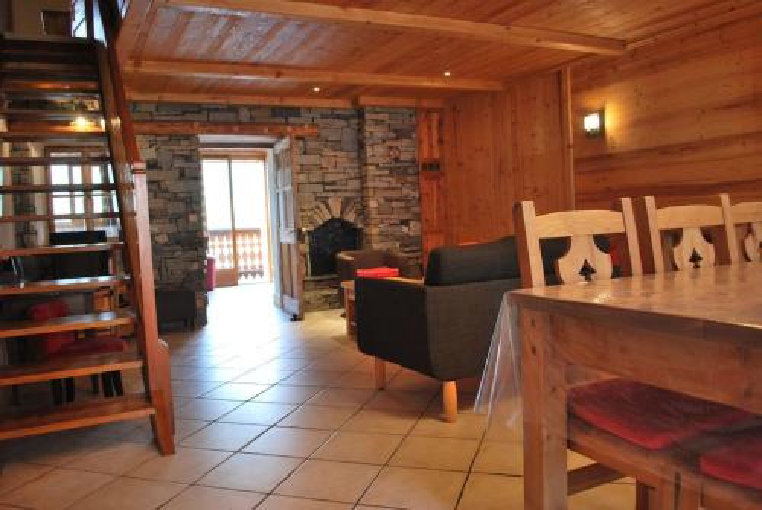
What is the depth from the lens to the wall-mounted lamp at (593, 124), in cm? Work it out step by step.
Edges: (593, 110), (593, 137)
True size across the view ≈ 25.7 cm
Apparent size = 137 - 110 = 27 px
Focal length ≈ 570 px
Distance = focal length · true size / apparent size = 570 · 25.7 / 27 = 542.6 cm
